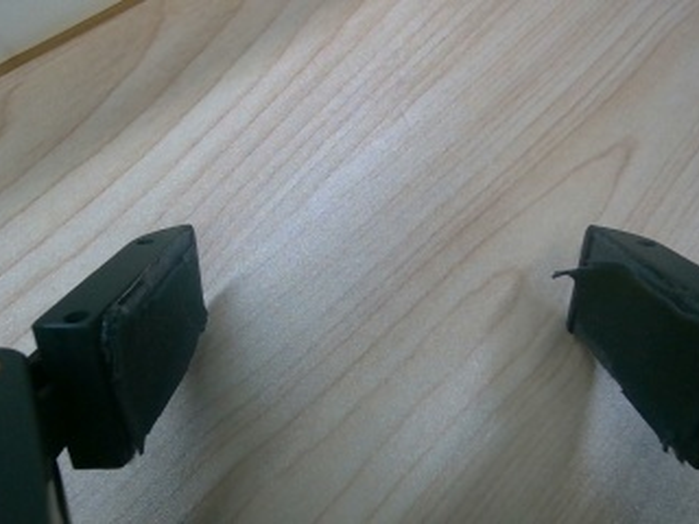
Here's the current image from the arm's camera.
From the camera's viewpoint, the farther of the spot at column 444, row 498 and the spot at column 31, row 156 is the spot at column 31, row 156.
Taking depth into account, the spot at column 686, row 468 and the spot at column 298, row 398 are 7.6 cm apart.
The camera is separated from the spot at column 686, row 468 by 8.9 cm.
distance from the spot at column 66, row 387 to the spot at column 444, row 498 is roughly 6.7 cm
